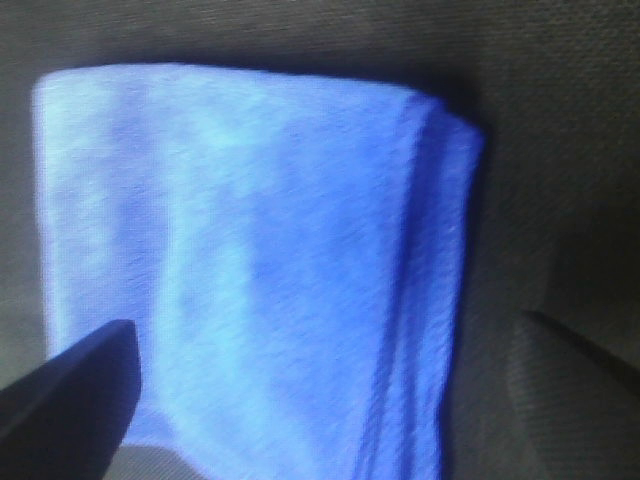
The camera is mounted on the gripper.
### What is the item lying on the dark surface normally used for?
wiping or drying things

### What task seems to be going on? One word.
folding

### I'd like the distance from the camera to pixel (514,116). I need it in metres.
I'd say 0.121 meters.

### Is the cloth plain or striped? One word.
plain

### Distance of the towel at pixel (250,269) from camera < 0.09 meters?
No

